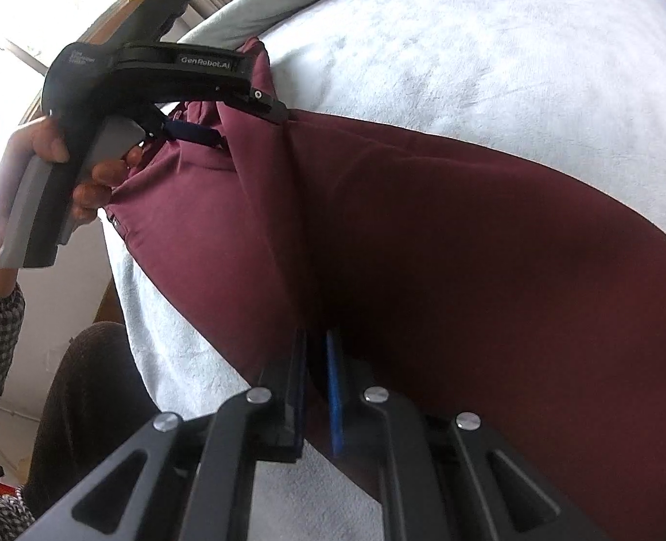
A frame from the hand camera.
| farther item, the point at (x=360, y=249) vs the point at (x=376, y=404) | the point at (x=360, y=249) |
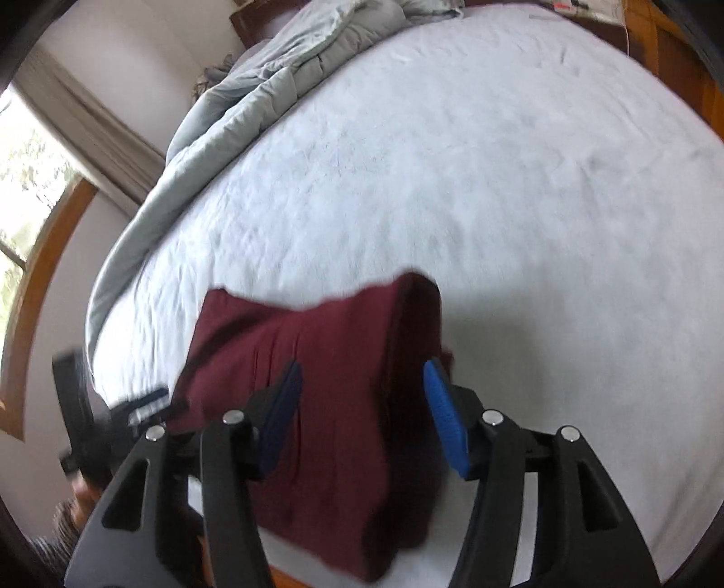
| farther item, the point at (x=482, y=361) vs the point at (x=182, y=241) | the point at (x=182, y=241) |
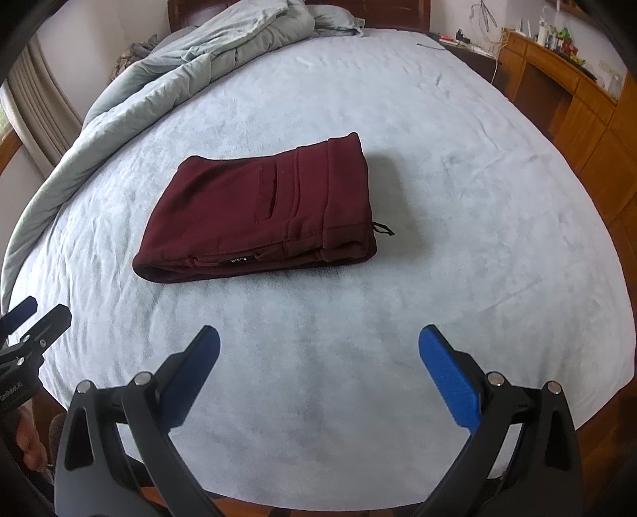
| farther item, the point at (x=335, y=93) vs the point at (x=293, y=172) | the point at (x=335, y=93) |
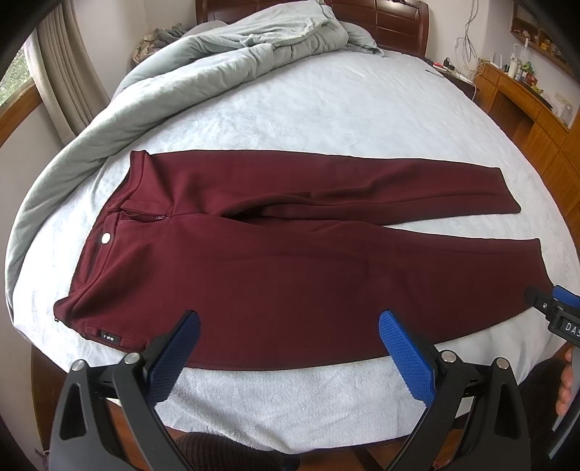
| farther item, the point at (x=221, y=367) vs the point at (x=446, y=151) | the point at (x=446, y=151) |
